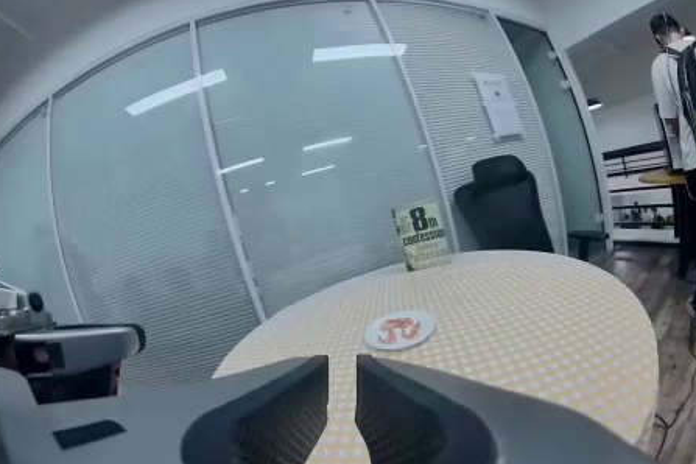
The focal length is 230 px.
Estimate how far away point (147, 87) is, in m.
0.927
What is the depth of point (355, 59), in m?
1.118
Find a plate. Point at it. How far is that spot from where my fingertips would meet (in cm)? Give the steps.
Where the fingertips would meet: pixel (325, 352), depth ≈ 10.7 cm
Plate: pixel (399, 330), depth ≈ 47.8 cm
Ahead = object depth - fingertip depth = 47.8 - 10.7 = 37.1 cm
Right of the fingertips ≈ 13.4 cm
Down from the fingertips ≈ 13.7 cm
Total distance = √(ahead² + right² + down²) = √(37.1² + 13.4² + 13.7²) = 41.8 cm
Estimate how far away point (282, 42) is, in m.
1.045
